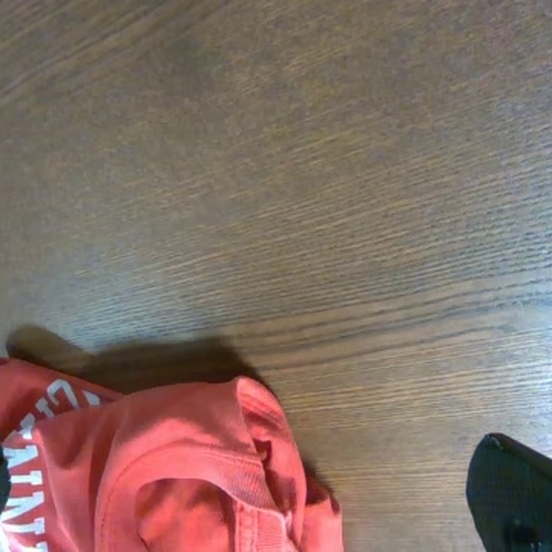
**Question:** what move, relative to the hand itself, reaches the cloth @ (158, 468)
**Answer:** Left 4.0cm; down 11.7cm; forward 11.1cm.

